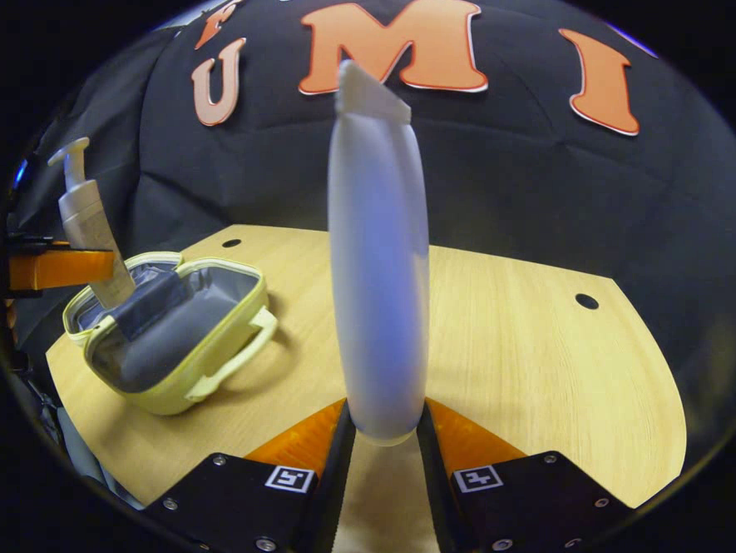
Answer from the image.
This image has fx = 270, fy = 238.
(1) So how far away from us is point 565,199 in this picture? A rough figure will do. Spell it out.
Solution: Thirty-nine centimetres
(2) Tell me: point 386,465 or point 214,316, which is nearer the camera?
Solution: Point 386,465
(3) What's the depth to point 327,442? A rough figure will do. Spell it out.
Solution: Nine centimetres
